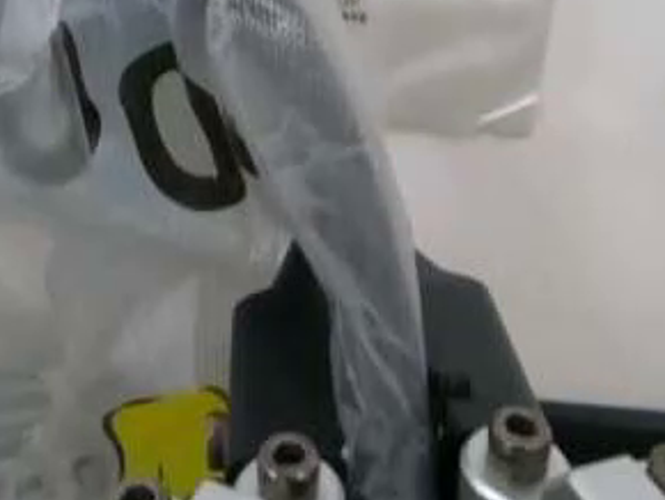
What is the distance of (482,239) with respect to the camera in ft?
1.533

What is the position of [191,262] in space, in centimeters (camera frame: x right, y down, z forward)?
(-2.8, 0.2, 14.6)

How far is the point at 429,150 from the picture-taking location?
0.443 meters

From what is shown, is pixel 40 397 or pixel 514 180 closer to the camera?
pixel 40 397

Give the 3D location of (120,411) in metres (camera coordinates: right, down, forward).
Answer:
(-0.046, 0.026, 0.157)

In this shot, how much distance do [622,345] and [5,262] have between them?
421mm

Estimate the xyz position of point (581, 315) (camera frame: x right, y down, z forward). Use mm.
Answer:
(154, 31, 483)

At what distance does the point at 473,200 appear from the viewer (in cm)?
45.5

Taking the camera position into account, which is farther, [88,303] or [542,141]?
[542,141]

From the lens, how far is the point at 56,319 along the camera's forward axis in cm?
16.1

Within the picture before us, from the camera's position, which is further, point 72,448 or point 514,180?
point 514,180

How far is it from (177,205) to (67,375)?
4.8cm

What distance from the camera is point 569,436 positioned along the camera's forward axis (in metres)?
0.515

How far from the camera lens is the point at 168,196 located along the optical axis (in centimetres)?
13.9

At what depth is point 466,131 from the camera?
0.435 meters

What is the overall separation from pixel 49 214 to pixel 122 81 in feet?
0.110

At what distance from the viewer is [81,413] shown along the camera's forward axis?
0.167m

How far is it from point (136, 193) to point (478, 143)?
32.3 cm

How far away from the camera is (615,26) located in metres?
0.398

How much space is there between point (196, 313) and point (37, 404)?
1.90 inches

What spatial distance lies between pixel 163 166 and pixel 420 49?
29.8cm
